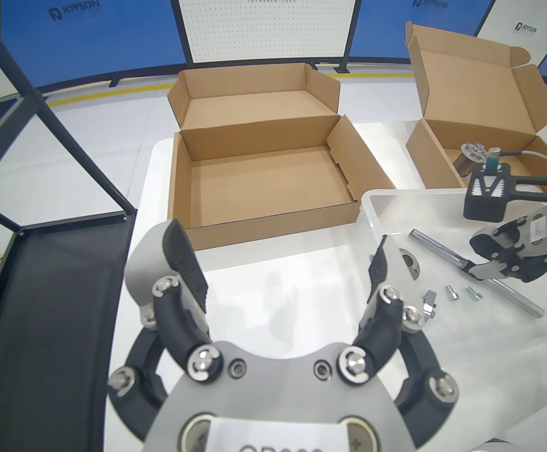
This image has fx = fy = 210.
Query: Is it the case that the spot at (205, 269) is closer to the camera than the spot at (68, 199)? Return a boolean.
Result: True
Query: From the spot at (68, 199), how far is the spot at (217, 424)? Tell me briefly.
Result: I'd say 64.2 inches.
Query: i need the depth for the spot at (457, 219)
Tell me briefly.
Result: Around 13.3 inches.
Query: What's the depth to the spot at (217, 424)? Tell me briefly.
Result: I'd estimate 1.9 inches.
Query: please estimate depth for the spot at (222, 20)
Tell me briefly.
Result: It's 58.0 inches away.
Query: Determine whether the spot at (348, 50) is positioned at a distance of less than 40 inches from the camera. Return a boolean.
Result: False
Query: Please report the distance between the lens and the spot at (438, 179). Tell me briefly.
Result: Maybe 14.0 inches.
Query: The spot at (222, 20) to the spot at (348, 50), how far? Tell me briefly.
Result: Straight line: 45.8 inches.
